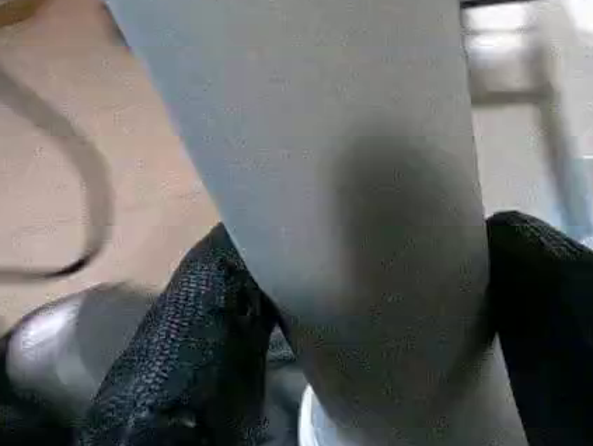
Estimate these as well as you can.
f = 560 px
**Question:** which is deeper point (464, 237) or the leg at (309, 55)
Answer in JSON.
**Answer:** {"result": "point (464, 237)"}

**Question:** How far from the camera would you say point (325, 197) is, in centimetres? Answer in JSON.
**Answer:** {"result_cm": 7.7}

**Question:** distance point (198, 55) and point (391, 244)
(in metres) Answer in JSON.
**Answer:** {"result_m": 0.038}

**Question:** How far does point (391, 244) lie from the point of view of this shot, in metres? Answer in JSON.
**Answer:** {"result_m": 0.082}

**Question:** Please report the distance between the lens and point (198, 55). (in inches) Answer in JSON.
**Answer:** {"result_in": 2.6}

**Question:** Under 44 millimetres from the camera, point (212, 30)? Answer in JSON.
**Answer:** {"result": false}

